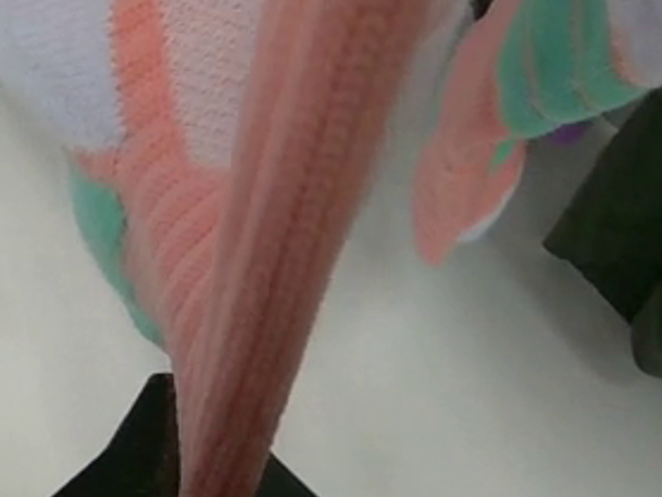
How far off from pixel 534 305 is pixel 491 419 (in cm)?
5.7

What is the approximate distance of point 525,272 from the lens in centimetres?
41.1

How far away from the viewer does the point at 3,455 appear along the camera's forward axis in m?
0.324

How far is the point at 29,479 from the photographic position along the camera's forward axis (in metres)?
0.322

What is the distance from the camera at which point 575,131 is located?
0.454m

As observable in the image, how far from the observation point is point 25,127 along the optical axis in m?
0.403

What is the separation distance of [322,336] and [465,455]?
0.233ft

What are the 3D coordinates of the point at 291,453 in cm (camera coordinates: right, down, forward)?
(-1.5, 7.7, 34.8)

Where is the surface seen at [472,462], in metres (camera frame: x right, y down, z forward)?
(0.052, 0.081, 0.361)

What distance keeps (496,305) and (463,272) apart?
0.020 m

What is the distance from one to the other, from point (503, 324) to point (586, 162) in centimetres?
9.9

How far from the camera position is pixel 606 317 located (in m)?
0.406

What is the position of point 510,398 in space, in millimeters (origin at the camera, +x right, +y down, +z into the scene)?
(69, 59, 378)

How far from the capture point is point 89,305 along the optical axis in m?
0.363

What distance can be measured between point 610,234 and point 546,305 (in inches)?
1.59

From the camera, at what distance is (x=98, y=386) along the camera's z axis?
346 mm

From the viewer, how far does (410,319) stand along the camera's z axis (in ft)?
1.274
